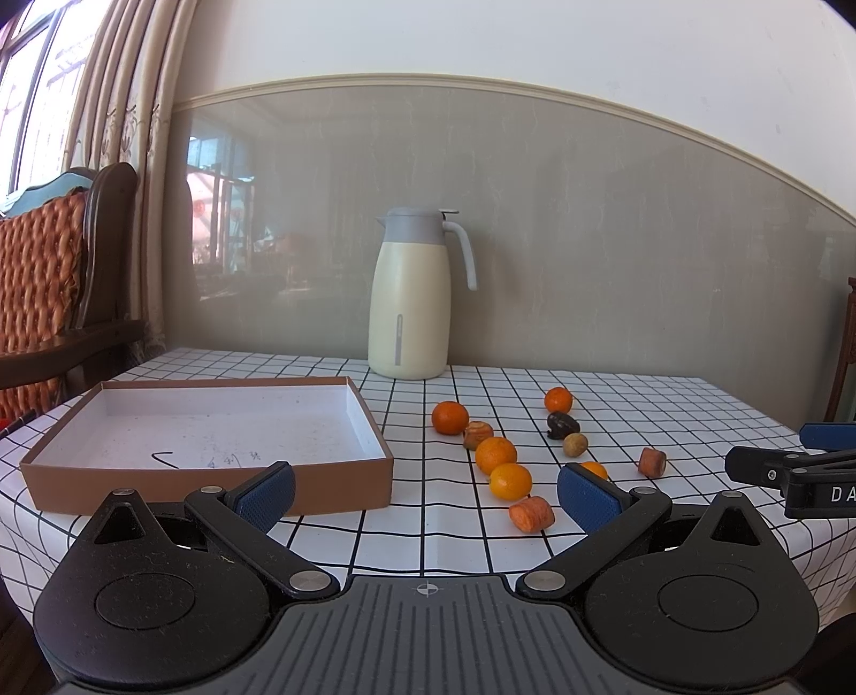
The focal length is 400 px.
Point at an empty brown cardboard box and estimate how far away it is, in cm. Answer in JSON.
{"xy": [214, 471], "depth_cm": 25.0}
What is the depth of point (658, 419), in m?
0.52
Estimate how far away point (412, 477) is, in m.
0.36
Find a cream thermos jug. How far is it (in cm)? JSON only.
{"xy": [410, 300], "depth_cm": 60.5}
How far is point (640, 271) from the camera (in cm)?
72.7
